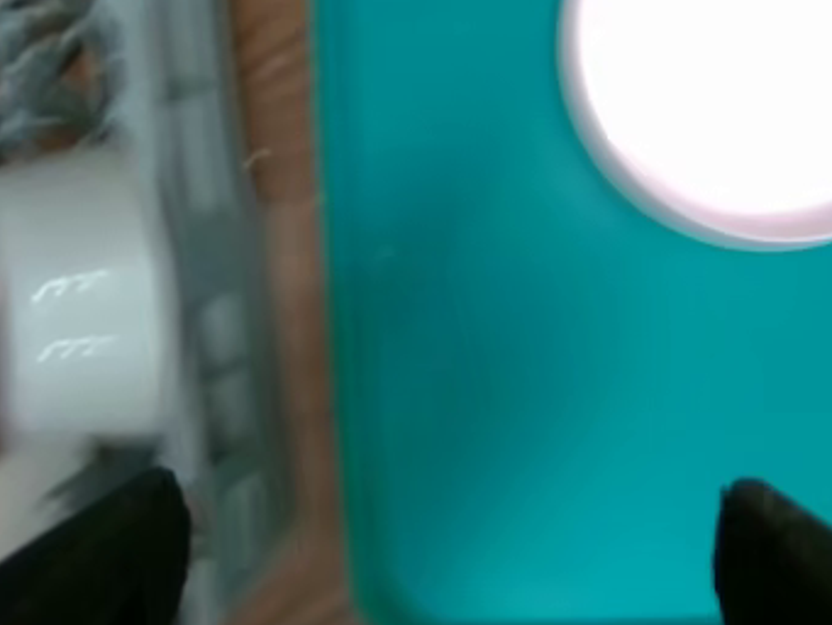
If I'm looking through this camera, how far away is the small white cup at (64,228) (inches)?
10.3

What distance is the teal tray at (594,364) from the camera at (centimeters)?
37.4

